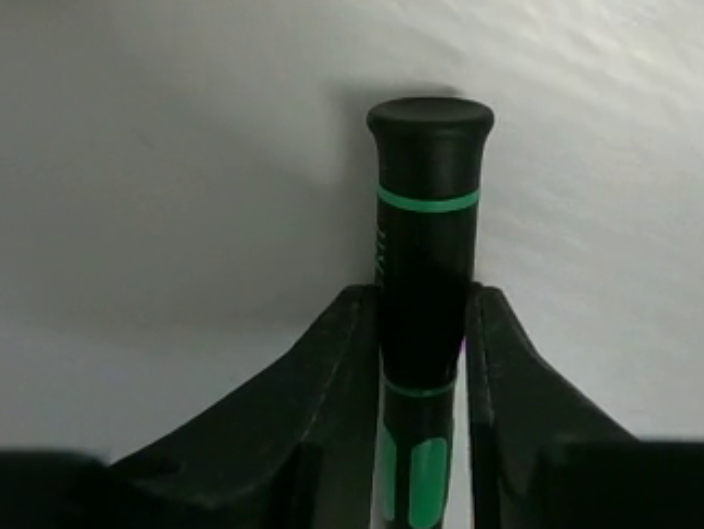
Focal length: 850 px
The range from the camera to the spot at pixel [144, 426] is 6 in.
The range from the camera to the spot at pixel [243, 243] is 6 in.
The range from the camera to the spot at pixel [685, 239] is 6 in.
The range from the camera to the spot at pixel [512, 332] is 5 in.
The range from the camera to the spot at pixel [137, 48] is 5 in.
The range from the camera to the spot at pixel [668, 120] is 6 in.
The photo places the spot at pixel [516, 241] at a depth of 6 in.
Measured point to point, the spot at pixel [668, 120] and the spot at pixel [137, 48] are 3 in apart.
